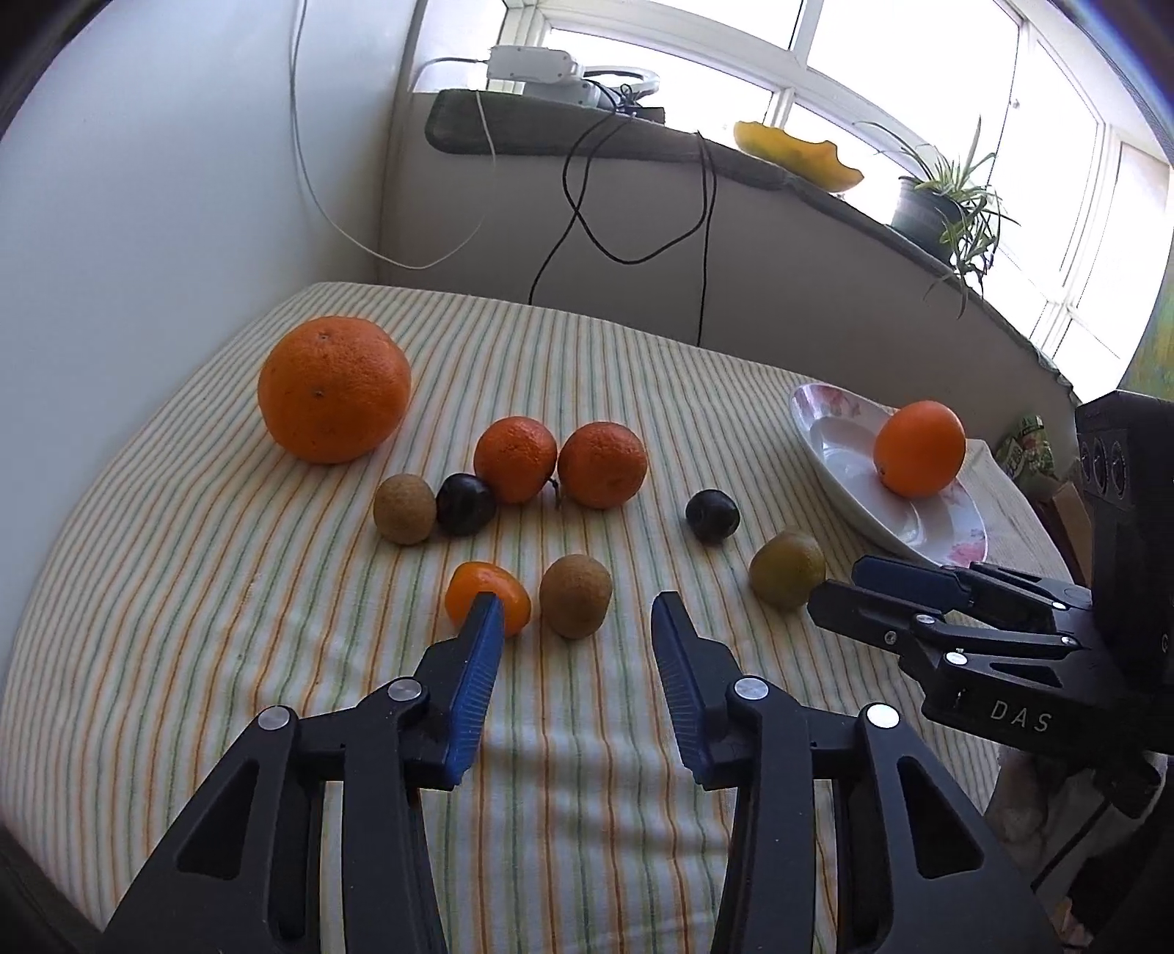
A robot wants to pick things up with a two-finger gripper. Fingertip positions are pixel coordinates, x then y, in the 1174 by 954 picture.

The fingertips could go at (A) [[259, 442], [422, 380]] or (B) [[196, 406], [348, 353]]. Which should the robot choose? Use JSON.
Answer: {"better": "A", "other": "slips"}

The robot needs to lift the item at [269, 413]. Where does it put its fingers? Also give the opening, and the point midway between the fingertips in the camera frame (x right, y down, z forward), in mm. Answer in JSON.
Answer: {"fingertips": [[247, 435], [417, 372]], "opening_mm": 88, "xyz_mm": [-108, -39, 177]}

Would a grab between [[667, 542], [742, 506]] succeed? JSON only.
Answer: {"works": true}

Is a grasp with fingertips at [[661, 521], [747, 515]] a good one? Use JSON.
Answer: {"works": true}

